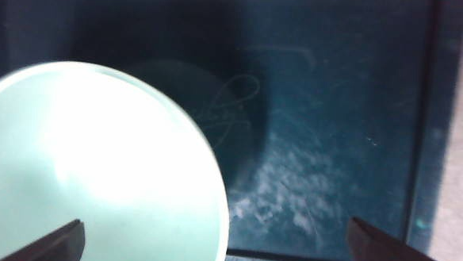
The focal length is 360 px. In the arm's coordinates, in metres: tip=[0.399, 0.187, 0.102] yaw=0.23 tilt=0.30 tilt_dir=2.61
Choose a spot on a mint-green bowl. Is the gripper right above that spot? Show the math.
Mint-green bowl: at (63, 141)
Where the gripper would land: (224, 219)
Offset right in the image ≈ -0.088 m
Offset up in the image ≈ 0.020 m
Image right, in the arm's axes = (cos(yaw), sin(yaw)) = (cos(0.23), sin(0.23)) = (0.974, 0.228)
Image up, in the arm's axes = (-sin(yaw), cos(yaw)) = (-0.228, 0.974)
Move = offset right × image right + offset up × image up = -0.088 × (0.974, 0.228) + 0.020 × (-0.228, 0.974) = (-0.090, -0.001) m
Goal = tip + move = (0.399, 0.187) + (-0.090, -0.001) = (0.309, 0.186) m
Length of the move = √((-0.090)² + (-0.001)²) = 0.090 m
Lined up (within 0.02 m)? 0.090 ≥ 0.02, so no
